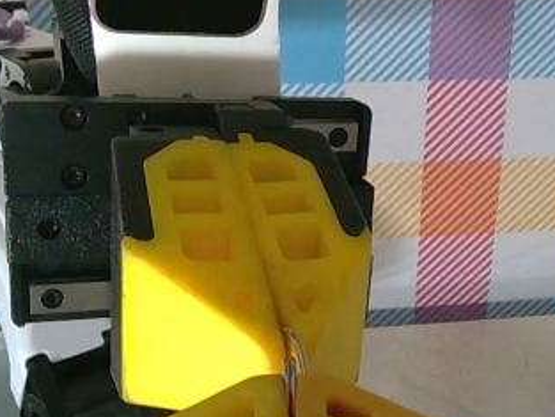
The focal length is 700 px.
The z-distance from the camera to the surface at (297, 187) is 150 millimeters.
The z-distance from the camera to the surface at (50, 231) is 179 millimeters.
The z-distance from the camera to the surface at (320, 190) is 151 millimeters.
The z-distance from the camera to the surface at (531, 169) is 759 millimeters.
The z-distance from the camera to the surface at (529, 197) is 772 millimeters.
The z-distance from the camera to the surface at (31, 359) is 406 millimeters.
